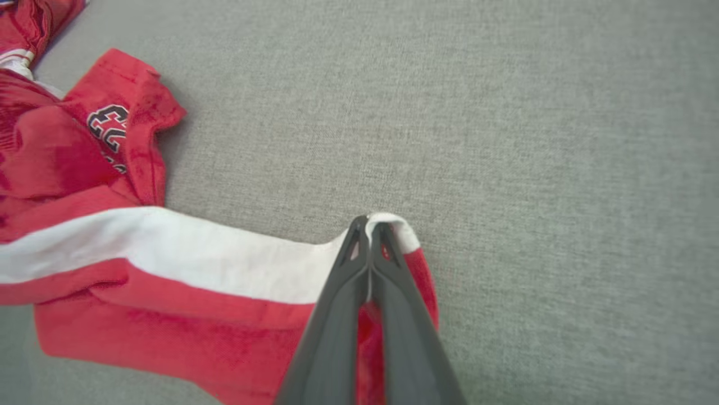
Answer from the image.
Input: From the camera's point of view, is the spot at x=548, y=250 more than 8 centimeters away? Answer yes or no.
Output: yes
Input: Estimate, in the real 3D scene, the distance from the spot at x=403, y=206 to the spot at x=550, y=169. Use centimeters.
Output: 6.2
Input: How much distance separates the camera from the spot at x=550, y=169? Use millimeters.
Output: 113
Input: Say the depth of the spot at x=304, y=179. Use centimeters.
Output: 14.2
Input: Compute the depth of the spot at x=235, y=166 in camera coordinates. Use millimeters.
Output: 157
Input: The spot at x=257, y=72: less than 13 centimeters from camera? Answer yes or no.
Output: no
